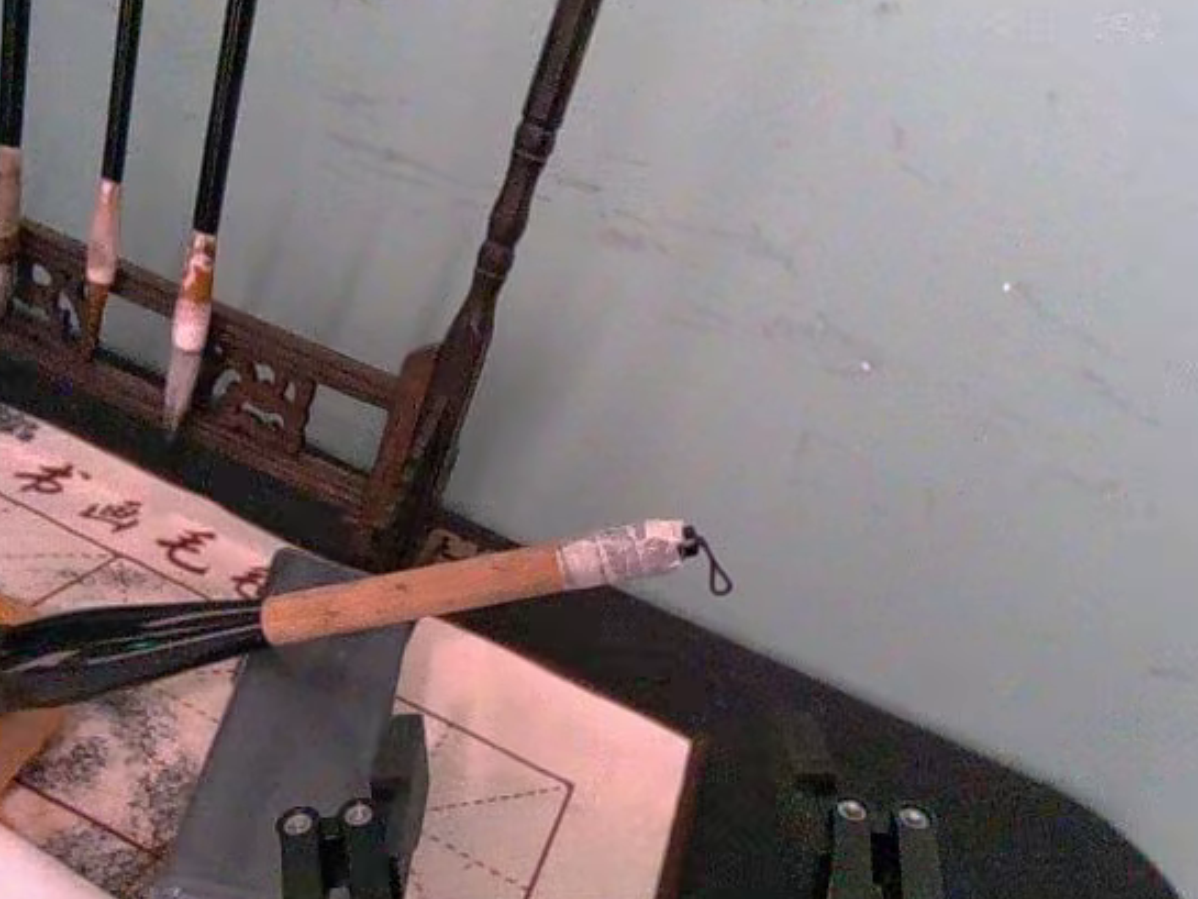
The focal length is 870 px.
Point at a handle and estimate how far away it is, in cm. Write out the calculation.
Location: (649, 548)
Edge pixels: (261, 626), (686, 541)
Apparent size = sqrt((686 - 261)^2 + (626 - 541)^2) = 433 px
Physical size ≈ 11.4 cm
Distance = focal length * physical size / apparent size = 870 * 11.4 / 433 = 22.9 cm
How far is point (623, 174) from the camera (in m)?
0.385
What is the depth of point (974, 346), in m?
0.369
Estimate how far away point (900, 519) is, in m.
0.405
